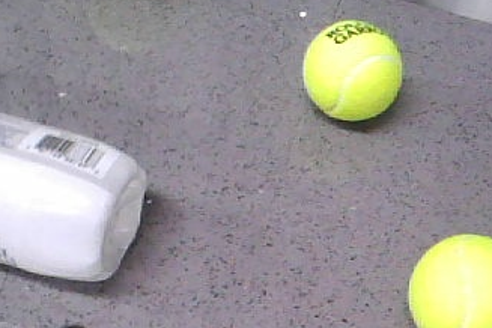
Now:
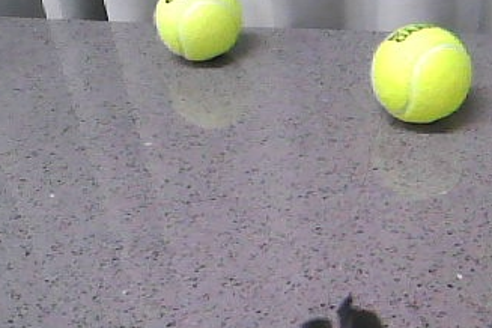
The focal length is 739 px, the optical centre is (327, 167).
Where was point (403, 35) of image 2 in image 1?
[343, 36]
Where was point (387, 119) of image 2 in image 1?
[311, 105]
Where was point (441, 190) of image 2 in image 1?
[351, 205]
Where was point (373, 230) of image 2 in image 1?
[282, 245]
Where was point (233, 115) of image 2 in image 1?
[156, 70]
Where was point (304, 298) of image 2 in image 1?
[208, 319]
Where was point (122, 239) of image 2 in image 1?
hidden
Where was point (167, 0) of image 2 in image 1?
out of view
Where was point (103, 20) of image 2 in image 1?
out of view
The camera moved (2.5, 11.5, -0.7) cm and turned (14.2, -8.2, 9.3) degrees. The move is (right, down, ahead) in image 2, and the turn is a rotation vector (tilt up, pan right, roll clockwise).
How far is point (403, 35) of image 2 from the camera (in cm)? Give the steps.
Match in image 1: (343, 36)
Lens distortion: small
With the camera's turn undone = (343, 36) rotated by (-14.2, 8.2, -9.3) degrees = (442, 210)
Parallax in y = 210 - 35 = 175 px
Pixels from centre = 210 - 167 = 43 px
Depth = (focal length × move down - pixels from centre × move ahead) / parallax = (739 × 11.5 - 43 × (-0.7)) / 175 = (8498.5 - (-30.1)) / 175 = 8528.6 / 175 = 48.7 cm
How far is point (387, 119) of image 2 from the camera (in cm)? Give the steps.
Match in image 1: (311, 105)
Lens distortion: small
With the camera's turn undone = (311, 105) rotated by (-14.2, 8.2, -9.3) degrees = (423, 284)
Parallax in y = 284 - 119 = 165 px
Pixels from centre = 284 - 167 = 117 px
Depth = (focal length × move down - pixels from centre × move ahead) / parallax = (739 × 11.5 - 117 × (-0.7)) / 165 = (8498.5 - (-81.9)) / 165 = 8580.4 / 165 = 52.0 cm
